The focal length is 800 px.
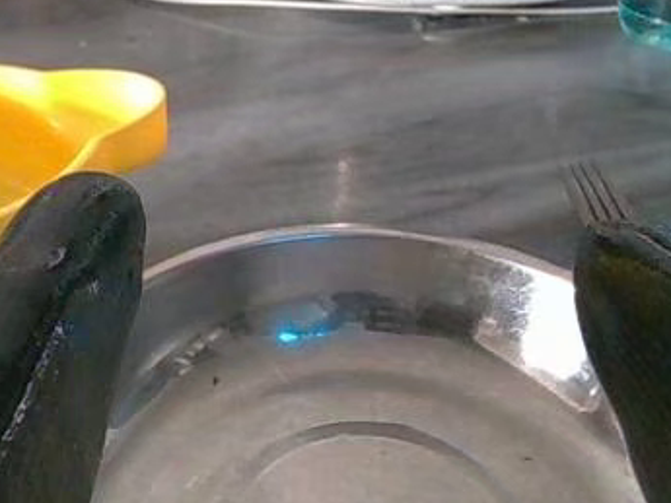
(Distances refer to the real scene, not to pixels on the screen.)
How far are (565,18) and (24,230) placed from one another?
0.45 m

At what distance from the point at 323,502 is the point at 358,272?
6.1 cm

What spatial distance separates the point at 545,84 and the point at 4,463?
370 mm

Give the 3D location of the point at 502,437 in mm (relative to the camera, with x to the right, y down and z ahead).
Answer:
(39, 44, 191)

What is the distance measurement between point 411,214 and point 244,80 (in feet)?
0.45

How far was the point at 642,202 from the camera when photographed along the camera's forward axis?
29.9 centimetres

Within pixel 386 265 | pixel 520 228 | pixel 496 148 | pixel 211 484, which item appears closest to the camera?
pixel 211 484

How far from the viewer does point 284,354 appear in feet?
0.67

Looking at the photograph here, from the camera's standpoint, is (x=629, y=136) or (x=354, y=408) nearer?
(x=354, y=408)

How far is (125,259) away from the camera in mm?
92

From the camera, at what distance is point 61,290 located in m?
0.07

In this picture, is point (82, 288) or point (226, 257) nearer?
point (82, 288)

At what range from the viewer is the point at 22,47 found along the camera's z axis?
39.6 centimetres

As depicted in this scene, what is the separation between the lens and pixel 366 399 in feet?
0.65

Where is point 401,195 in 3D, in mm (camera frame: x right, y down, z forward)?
(24, -22, 295)

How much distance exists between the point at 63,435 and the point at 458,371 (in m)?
0.14

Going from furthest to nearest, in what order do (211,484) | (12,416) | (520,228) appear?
(520,228), (211,484), (12,416)

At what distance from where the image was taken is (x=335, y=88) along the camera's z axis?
14.67 inches

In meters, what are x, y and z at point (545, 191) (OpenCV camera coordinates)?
(0.080, -0.023, 0.302)

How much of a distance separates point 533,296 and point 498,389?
25 millimetres

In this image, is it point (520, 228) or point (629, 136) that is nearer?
point (520, 228)

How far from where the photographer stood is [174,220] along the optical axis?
0.884 ft

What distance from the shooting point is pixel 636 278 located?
0.09 meters
